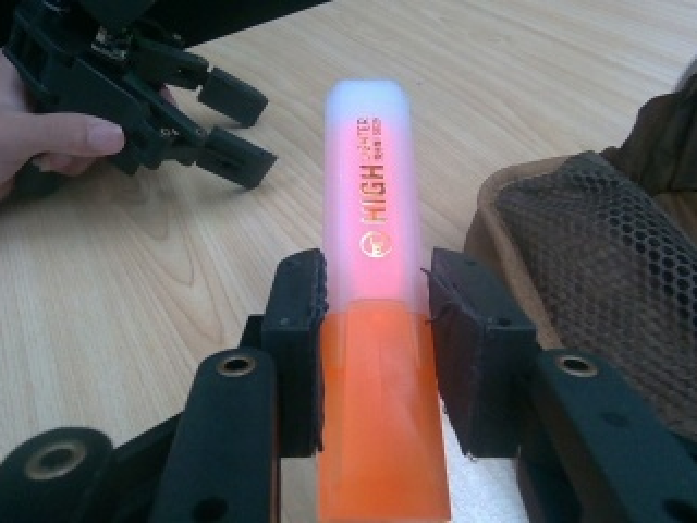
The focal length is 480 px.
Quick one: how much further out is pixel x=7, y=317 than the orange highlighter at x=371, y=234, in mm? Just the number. 122
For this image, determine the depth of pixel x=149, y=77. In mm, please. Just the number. 277
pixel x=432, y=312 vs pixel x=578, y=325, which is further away pixel x=578, y=325
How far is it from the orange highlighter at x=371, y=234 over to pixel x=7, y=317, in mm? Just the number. 213
